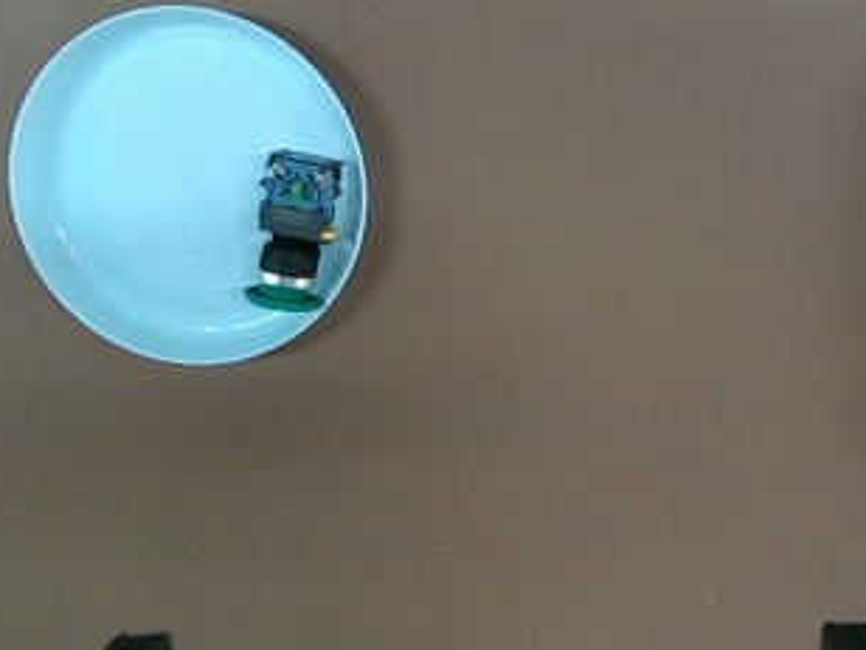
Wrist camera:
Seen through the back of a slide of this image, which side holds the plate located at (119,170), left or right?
Right.
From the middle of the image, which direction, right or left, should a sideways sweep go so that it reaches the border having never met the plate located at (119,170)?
Right.
